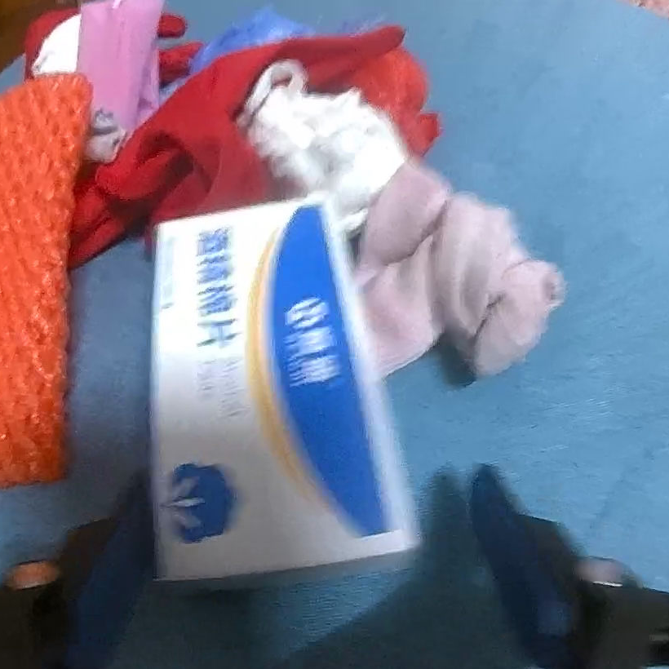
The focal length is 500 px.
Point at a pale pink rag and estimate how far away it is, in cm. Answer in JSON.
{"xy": [445, 261], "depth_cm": 12.6}
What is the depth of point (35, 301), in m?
0.133
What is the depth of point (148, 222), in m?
0.178
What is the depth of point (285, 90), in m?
0.142
